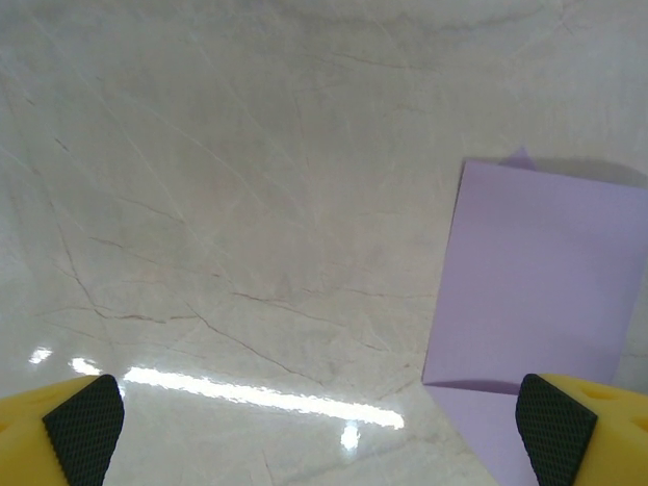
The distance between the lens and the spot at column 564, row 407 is 0.078 m.
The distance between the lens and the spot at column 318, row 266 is 0.163 m.
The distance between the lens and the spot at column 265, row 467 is 0.173 m.
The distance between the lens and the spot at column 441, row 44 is 0.158 m.
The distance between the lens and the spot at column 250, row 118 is 0.147 m.
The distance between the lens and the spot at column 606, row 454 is 0.067 m.
